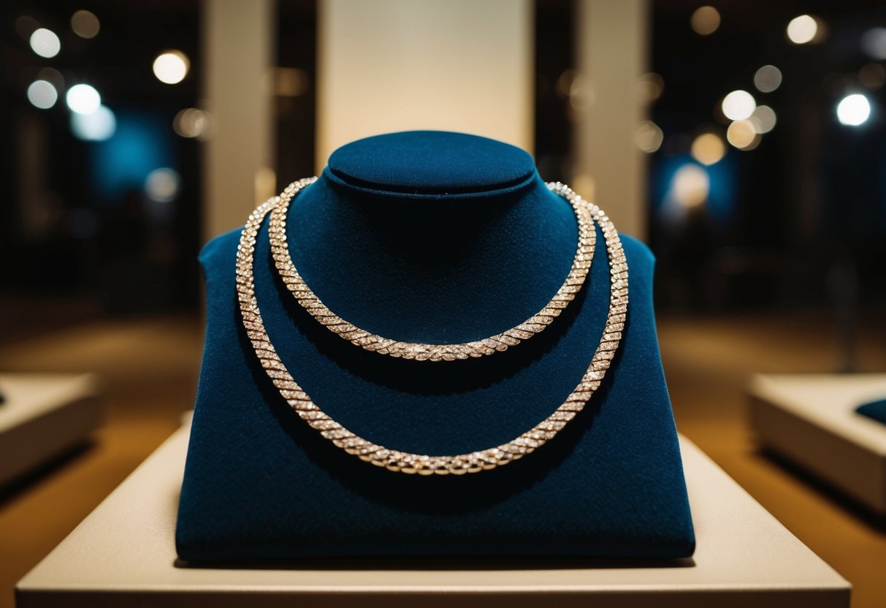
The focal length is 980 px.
> how wide would u say the gold chain necklace at (x=412, y=458) is
Use cm.
14.3
> How wide is the navy velvet bust at (x=432, y=288) from the gripper's point of view, in cm?
19.0
